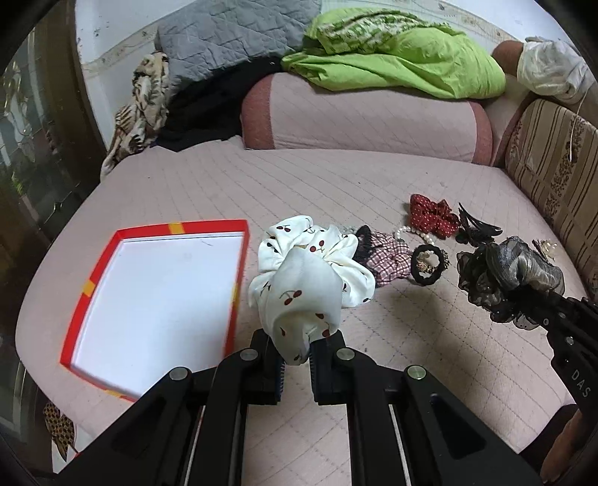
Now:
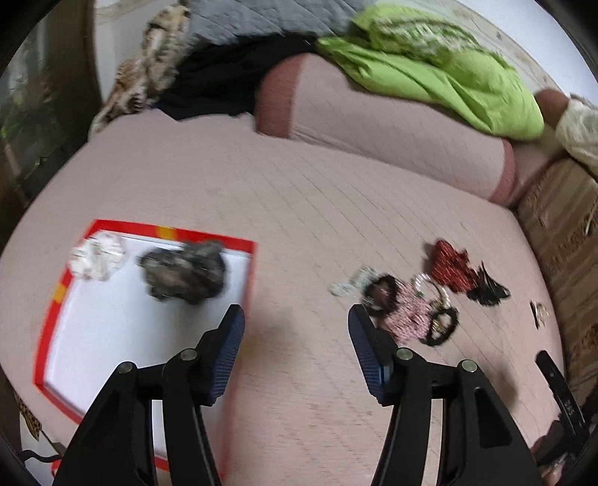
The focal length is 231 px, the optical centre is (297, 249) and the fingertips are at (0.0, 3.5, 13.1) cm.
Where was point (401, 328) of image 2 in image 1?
[383, 266]
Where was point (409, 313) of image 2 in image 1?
[389, 254]
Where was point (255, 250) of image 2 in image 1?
[248, 228]
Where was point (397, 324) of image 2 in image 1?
[378, 264]
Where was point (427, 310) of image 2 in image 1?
[409, 250]
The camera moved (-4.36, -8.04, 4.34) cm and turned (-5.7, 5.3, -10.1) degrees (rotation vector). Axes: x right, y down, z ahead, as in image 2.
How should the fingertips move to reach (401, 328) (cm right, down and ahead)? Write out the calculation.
Same point in image 1: (383, 266)
Lens distortion: too large to triangulate
Estimated depth: about 23.1 cm
Right of the camera: about 11.8 cm
Down from the camera: about 8.9 cm
From the fingertips = (right, down, depth) - fingertips = (11.8, 8.9, 23.1) - (0.0, 3.5, 13.1) = (11.8, 5.4, 10.0) cm
If I closed now, would that point be between the fingertips? no
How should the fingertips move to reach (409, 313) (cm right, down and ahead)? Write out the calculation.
Same point in image 1: (389, 254)
Lens distortion: too large to triangulate
Estimated depth: about 24.2 cm
Right of the camera: about 13.2 cm
Down from the camera: about 7.5 cm
From the fingertips = (right, down, depth) - fingertips = (13.2, 7.5, 24.2) - (0.0, 3.5, 13.1) = (13.2, 4.0, 11.1) cm
If I closed now, would that point be between the fingertips? no
